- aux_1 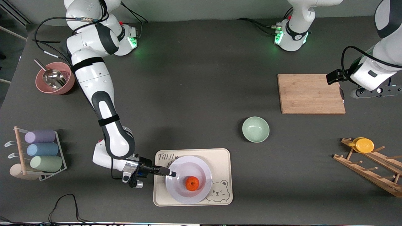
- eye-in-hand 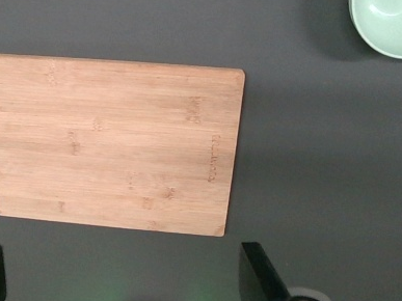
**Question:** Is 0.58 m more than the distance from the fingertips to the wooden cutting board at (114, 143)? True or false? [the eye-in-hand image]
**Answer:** true

